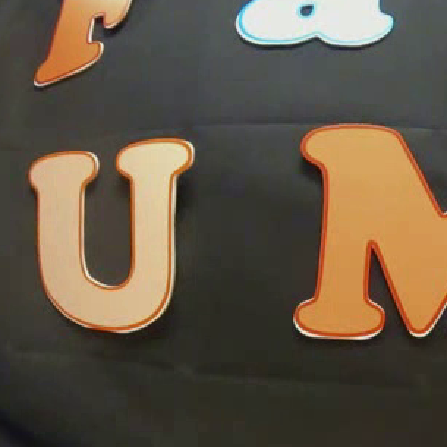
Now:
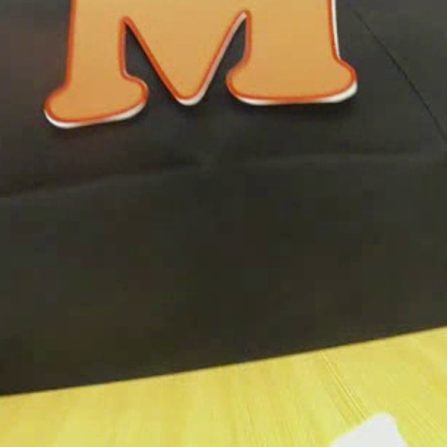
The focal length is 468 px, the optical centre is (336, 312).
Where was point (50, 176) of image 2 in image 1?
[286, 370]
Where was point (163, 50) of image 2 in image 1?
[403, 283]
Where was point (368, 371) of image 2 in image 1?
out of view
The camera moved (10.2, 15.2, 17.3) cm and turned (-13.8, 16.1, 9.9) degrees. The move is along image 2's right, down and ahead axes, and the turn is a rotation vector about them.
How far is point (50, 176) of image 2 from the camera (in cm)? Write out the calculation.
Match in image 1: (286, 370)
Lens distortion: too large to triangulate
Estimated depth ~ 47.7 cm
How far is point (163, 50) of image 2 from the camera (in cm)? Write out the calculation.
Match in image 1: (403, 283)
Lens distortion: too large to triangulate
Estimated depth ~ 43.8 cm
